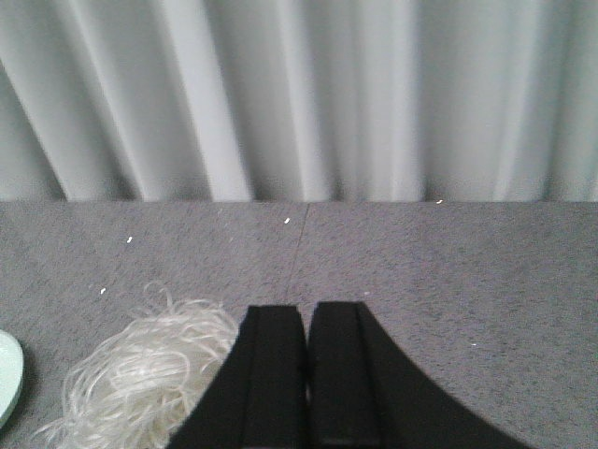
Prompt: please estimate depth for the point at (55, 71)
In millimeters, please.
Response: I'd estimate 657 millimeters.

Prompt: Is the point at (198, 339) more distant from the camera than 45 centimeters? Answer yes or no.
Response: No

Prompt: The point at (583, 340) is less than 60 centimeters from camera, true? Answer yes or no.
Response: Yes

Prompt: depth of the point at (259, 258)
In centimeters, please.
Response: Depth: 59.6 centimeters.

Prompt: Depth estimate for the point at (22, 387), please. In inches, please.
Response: Somewhere near 18.0 inches.

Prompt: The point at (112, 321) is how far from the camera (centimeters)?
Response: I'd estimate 52.9 centimeters.

